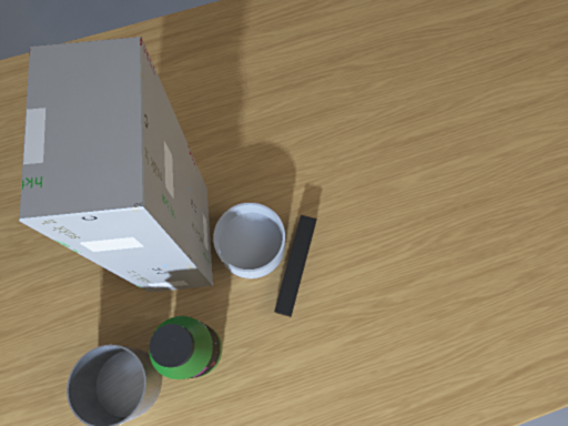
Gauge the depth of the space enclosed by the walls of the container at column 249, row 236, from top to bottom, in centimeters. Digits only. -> 2.4
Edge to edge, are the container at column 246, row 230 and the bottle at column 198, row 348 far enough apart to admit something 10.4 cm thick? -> no
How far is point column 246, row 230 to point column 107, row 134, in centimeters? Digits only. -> 23.9
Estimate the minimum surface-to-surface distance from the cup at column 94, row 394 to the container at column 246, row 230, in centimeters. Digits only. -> 10.4
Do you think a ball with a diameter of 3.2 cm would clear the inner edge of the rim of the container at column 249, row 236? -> yes
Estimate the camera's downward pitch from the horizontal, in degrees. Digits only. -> 73
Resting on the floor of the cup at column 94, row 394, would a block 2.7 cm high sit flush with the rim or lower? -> yes
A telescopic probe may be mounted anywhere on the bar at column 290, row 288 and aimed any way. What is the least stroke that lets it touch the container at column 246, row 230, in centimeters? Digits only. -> 0.6
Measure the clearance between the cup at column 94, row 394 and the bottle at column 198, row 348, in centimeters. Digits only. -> 1.1
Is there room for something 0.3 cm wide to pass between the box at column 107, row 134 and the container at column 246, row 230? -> yes
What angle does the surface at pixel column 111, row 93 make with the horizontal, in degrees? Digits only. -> 0
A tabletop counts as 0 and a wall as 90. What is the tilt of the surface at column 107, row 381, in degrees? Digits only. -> 0
